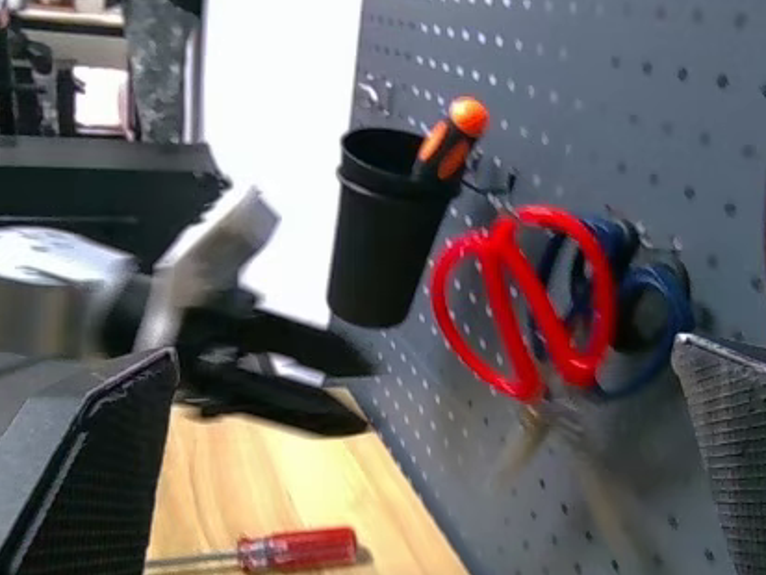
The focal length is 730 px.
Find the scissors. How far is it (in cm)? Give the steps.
Pixel: (492, 247)
Endpoints: (491, 228), (571, 387)
Span in pixels = sqrt((571 - 491)**2 + (387 - 228)**2) = 178 px
Actual span ~ 8.4 cm
Distance = focal length * actual span / span in pixels = 730 * 8.4 / 178 = 34.4 cm
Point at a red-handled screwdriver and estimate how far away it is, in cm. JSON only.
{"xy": [303, 549], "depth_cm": 51.8}
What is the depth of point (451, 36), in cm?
52.6
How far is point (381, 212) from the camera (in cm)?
44.4
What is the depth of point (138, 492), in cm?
8.7
